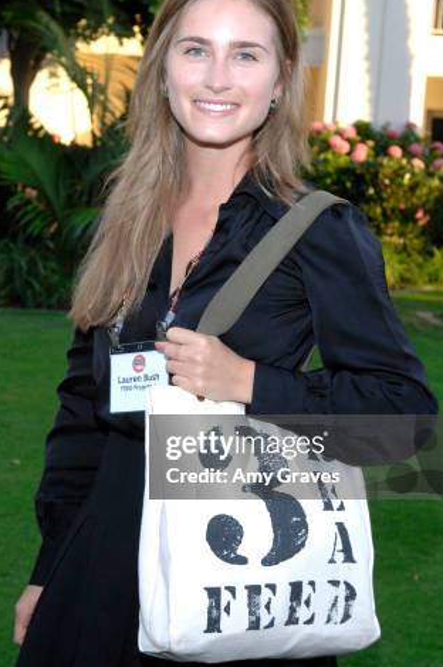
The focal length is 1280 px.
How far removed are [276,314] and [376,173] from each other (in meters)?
12.1

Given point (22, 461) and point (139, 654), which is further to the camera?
point (22, 461)

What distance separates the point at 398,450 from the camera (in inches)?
72.5

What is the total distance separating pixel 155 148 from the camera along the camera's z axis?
7.51ft

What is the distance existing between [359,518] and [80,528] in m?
0.54

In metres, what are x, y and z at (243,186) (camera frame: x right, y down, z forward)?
(0.04, -0.24, 2.06)

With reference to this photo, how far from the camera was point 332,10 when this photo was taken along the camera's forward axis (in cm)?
1639

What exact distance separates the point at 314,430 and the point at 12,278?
968 cm

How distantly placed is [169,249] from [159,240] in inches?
0.9

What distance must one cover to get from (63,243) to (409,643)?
7587 mm

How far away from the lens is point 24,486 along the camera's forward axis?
5790mm

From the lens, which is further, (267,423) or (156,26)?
(156,26)

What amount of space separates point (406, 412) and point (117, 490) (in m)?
0.50

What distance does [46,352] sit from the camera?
28.9ft

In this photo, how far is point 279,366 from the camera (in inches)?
76.3

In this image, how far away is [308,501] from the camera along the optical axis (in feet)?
5.73

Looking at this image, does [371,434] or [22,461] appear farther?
[22,461]

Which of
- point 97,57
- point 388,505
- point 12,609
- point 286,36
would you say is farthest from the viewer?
point 97,57

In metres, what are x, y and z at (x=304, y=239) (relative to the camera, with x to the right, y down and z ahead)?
(0.12, -0.14, 1.88)

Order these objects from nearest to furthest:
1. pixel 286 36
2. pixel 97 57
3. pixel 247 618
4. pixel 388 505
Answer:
pixel 247 618 < pixel 286 36 < pixel 388 505 < pixel 97 57

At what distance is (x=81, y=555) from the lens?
82.1 inches

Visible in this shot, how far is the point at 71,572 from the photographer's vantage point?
210 cm

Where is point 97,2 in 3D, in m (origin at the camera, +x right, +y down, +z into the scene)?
(-1.17, -3.12, 12.01)
